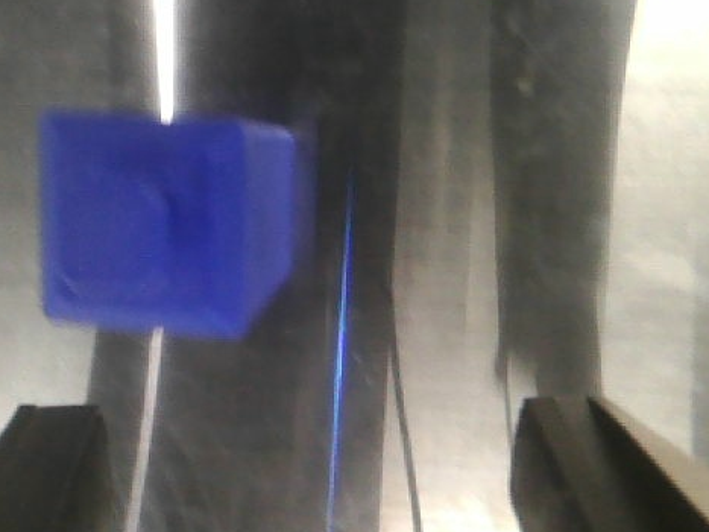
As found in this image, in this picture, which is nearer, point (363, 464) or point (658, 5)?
point (658, 5)

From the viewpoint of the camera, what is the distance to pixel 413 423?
0.236 metres

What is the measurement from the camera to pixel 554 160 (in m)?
0.221

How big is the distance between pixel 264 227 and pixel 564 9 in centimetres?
10.8

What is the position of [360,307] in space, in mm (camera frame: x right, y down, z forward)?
(2, 13, 231)

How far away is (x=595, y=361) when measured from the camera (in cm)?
23.0

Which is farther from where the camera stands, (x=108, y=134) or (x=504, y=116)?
(x=504, y=116)

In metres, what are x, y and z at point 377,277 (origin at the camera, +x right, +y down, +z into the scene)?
(0.007, 0.003, 0.229)

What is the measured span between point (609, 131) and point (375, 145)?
0.217 ft

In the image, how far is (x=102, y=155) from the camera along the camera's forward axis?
0.153 meters

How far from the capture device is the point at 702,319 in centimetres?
22.6

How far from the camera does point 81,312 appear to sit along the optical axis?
0.160 m

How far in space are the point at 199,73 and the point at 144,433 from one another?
0.378 feet

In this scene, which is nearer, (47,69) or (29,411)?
(29,411)

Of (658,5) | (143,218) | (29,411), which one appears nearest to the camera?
(29,411)

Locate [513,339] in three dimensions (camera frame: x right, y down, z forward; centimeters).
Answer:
(4.7, 2.2, 23.0)

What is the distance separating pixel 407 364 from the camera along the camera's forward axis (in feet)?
0.764

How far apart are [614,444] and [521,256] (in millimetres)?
128

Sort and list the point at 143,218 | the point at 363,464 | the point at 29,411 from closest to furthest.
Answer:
the point at 29,411 < the point at 143,218 < the point at 363,464

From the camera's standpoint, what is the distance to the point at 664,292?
0.741ft

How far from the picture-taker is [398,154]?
22.4 centimetres

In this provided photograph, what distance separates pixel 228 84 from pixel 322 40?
31 millimetres

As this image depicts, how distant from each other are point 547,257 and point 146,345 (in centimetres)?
12.6
